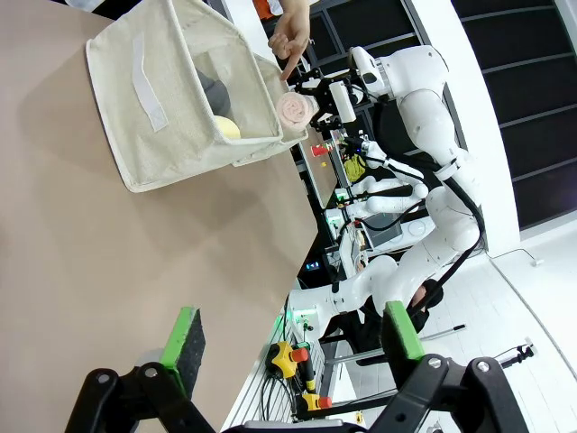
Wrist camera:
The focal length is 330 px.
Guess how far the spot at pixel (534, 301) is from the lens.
I'd estimate 267.9 centimeters.
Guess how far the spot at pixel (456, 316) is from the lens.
I'd estimate 313.6 centimeters.
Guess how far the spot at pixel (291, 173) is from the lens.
I'd estimate 109.5 centimeters.
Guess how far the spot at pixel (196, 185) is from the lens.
I'd estimate 50.6 centimeters.
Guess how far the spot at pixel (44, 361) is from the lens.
I'd estimate 19.1 centimeters.
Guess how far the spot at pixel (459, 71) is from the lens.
I'd estimate 341.8 centimeters.
